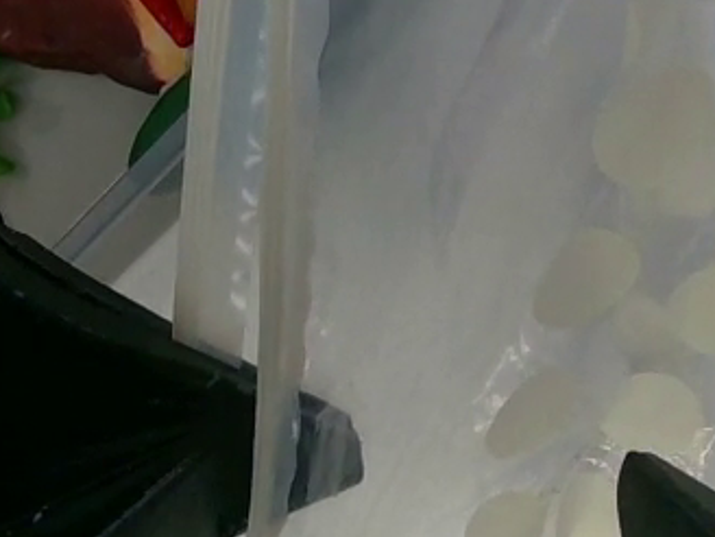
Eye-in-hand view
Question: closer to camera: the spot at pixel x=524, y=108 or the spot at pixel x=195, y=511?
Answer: The spot at pixel x=195, y=511

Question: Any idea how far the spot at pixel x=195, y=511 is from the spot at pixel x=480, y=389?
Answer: ~23.2 cm

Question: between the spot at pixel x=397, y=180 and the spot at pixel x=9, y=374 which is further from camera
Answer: The spot at pixel x=397, y=180

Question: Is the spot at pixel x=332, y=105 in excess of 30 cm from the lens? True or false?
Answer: True

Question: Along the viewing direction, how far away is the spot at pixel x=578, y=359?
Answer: ~34.2 cm

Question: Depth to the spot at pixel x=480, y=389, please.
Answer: ~35.5 cm

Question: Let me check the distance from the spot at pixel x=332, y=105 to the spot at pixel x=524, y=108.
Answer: ~8.0 cm

